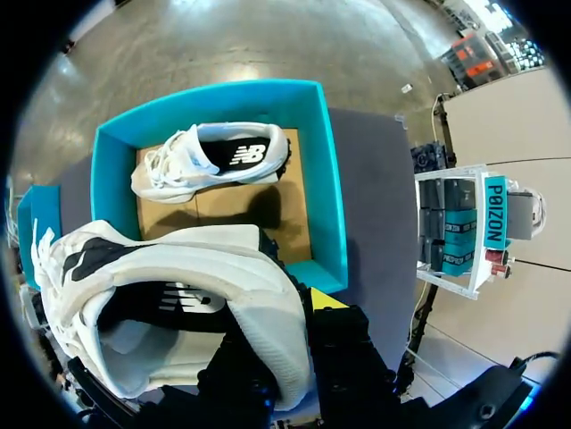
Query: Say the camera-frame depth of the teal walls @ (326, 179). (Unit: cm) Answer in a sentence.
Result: Its depth is about 25.6 cm.
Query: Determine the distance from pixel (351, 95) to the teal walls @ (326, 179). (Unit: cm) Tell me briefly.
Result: Looks like 137.0 cm.
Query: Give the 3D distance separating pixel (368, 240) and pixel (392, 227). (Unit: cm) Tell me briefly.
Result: Estimated: 7.9 cm.
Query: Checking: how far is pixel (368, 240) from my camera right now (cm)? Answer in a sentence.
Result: The depth is 40.7 cm.
